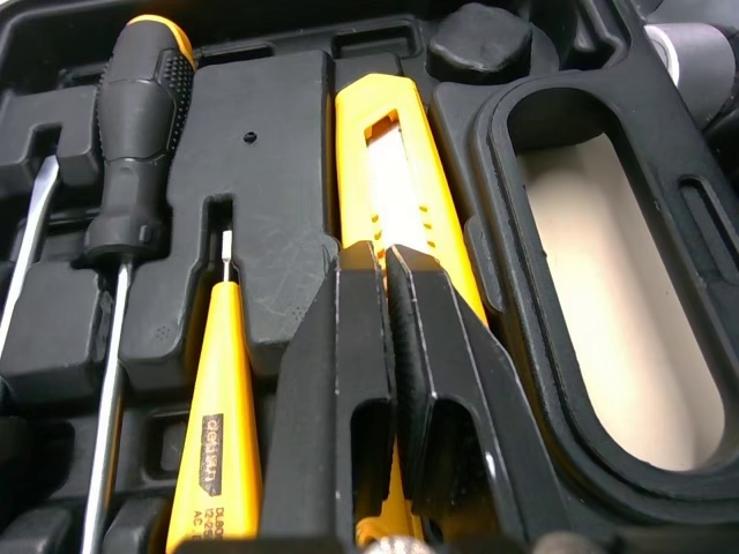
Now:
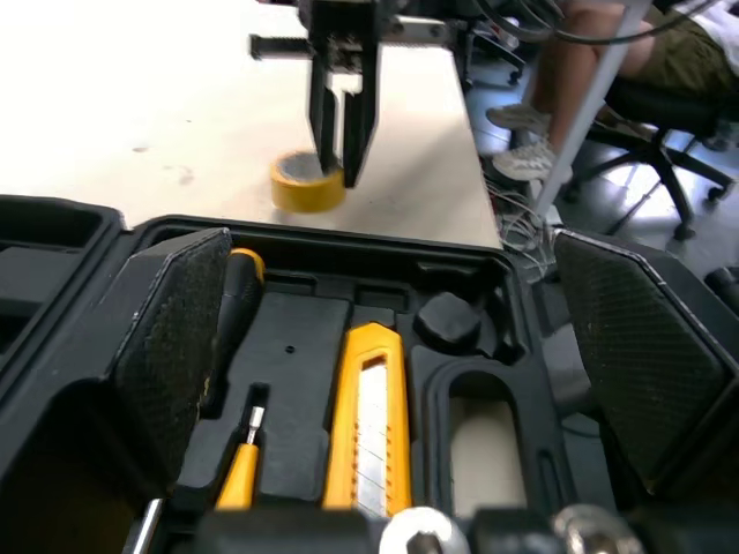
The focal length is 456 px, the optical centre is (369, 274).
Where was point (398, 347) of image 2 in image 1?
[414, 96]
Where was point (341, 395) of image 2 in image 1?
[341, 181]
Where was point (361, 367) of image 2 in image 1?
[365, 138]
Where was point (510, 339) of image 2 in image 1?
[588, 38]
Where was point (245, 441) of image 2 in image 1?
[220, 279]
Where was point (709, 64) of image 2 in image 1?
out of view
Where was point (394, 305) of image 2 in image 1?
[394, 50]
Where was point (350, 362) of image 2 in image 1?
[346, 135]
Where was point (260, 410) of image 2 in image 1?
[229, 233]
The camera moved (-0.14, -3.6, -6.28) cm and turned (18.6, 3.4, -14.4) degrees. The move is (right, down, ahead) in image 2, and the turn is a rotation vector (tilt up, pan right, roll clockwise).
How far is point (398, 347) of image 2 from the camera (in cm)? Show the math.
Same point in image 1: (414, 96)
Lens distortion: small
With the camera's turn undone = (414, 96) rotated by (-18.6, -3.4, 14.4) degrees = (407, 263)
Parallax in y = 263 - 347 = -84 px
Pixels from centre = 263 - 274 = -11 px
Depth = (focal length · move down - pixels from centre · move ahead) / parallax = (456 · (-3.6) - (-11) · (-6.28)) / (-84) = (-1641.6 - 69.08) / (-84) = -1710.68 / (-84) = 20.4 cm
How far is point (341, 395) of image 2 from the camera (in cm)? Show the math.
Same point in image 1: (341, 181)
Lens distortion: small
With the camera's turn undone = (341, 181) rotated by (-18.6, -3.4, 14.4) degrees = (320, 322)
Parallax in y = 322 - 395 = -73 px
Pixels from centre = 322 - 274 = 48 px
Depth = (focal length · move down - pixels from centre · move ahead) / parallax = (456 · (-3.6) - 48 · (-6.28)) / (-73) = (-1641.6 - (-301.44)) / (-73) = -1340.16 / (-73) = 18.4 cm
